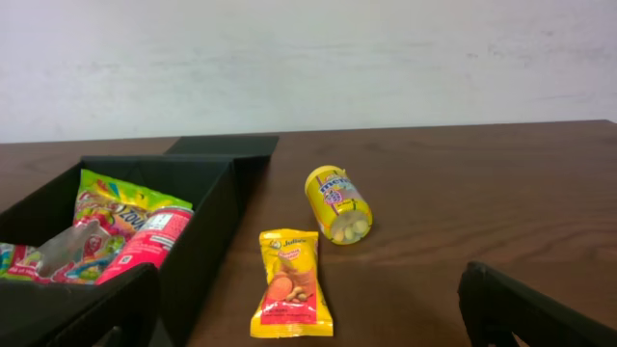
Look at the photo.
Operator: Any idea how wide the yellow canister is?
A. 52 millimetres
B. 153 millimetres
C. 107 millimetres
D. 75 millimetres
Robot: A
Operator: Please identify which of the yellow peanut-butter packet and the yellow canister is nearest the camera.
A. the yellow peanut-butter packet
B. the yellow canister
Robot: A
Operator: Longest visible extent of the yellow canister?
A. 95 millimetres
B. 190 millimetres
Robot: A
